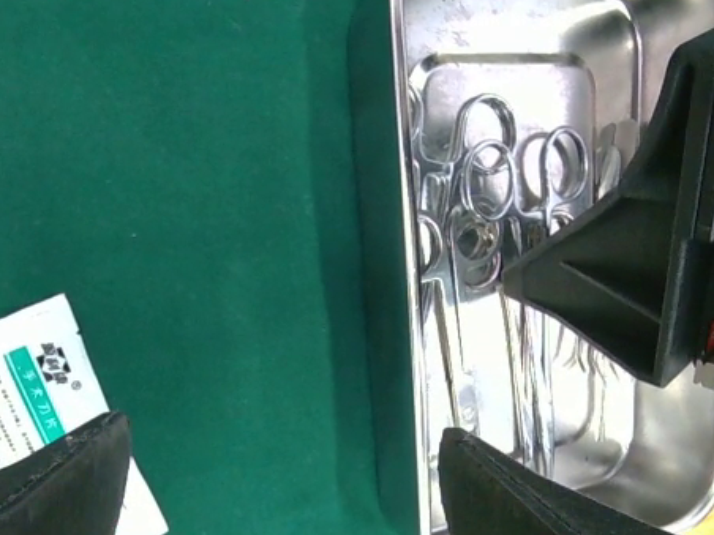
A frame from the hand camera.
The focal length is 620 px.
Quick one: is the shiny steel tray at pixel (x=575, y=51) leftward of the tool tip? no
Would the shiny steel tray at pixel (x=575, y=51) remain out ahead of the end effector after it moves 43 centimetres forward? no
